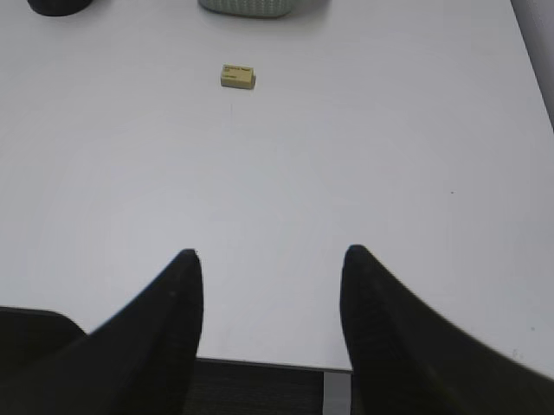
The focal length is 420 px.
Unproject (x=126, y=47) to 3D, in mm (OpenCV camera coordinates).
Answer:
(-166, -157, 466)

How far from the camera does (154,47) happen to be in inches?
18.34

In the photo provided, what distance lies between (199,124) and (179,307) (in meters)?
0.338

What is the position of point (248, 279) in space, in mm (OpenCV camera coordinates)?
(-24, 70, 336)

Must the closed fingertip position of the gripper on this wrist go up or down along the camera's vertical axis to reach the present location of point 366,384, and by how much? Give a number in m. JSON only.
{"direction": "down", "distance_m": 0.020}

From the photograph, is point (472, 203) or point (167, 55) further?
point (167, 55)

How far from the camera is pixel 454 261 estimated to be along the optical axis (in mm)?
349

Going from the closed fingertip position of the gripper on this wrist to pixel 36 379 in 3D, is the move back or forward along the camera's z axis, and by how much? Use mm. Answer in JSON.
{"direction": "back", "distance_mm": 57}

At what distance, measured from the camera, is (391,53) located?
1.543 ft

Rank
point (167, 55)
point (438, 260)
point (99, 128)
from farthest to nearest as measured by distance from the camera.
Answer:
1. point (167, 55)
2. point (99, 128)
3. point (438, 260)

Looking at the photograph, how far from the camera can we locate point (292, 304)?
327 mm

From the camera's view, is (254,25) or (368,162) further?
(254,25)

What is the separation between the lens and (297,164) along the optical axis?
1.291ft

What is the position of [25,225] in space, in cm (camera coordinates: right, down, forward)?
(-21.0, 2.8, 35.5)

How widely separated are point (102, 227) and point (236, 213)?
112 millimetres

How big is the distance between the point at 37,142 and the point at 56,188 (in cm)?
5.9

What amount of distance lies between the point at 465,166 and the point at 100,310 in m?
0.336

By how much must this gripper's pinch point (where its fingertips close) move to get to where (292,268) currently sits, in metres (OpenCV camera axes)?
(0.012, 0.037, 0.221)

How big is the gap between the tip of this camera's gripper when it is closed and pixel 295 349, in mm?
211

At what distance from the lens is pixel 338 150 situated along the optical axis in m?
0.403

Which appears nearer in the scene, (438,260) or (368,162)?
(438,260)

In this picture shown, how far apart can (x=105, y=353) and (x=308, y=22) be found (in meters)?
0.481

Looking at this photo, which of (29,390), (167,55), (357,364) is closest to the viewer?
(29,390)

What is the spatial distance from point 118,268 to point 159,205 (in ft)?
0.204

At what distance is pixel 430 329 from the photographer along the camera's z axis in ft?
0.257

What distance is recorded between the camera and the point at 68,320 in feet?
1.036

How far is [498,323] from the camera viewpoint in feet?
1.065
